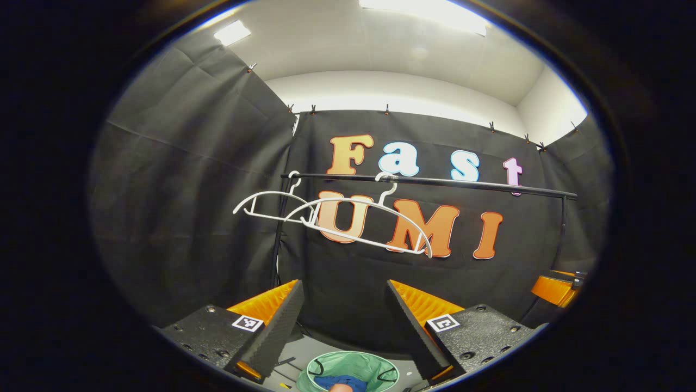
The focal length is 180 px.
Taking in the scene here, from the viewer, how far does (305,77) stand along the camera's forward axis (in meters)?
1.79

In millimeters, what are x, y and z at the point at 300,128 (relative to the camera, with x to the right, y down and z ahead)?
(-359, -617, 1206)

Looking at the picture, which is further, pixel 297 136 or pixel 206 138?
pixel 297 136

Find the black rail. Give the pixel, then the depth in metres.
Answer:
(435, 182), 0.357 metres

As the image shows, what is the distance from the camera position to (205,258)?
56.8 cm

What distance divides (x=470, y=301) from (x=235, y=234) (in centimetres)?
142.1

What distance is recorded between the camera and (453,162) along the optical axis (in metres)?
0.84

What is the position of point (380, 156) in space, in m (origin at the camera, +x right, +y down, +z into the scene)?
(0.194, -0.279, 0.971)

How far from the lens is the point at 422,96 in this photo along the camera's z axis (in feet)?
4.69

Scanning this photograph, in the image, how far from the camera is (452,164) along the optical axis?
83.9 cm

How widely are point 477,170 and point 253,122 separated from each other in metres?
1.34

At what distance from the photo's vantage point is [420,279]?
780mm

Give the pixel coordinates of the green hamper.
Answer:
(375, 364)

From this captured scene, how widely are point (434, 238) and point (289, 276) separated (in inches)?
37.63

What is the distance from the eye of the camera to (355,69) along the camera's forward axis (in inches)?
66.57

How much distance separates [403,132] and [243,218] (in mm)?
1107

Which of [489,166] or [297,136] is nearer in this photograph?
[489,166]

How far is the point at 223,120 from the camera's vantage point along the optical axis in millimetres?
600

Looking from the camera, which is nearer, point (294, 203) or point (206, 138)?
point (206, 138)
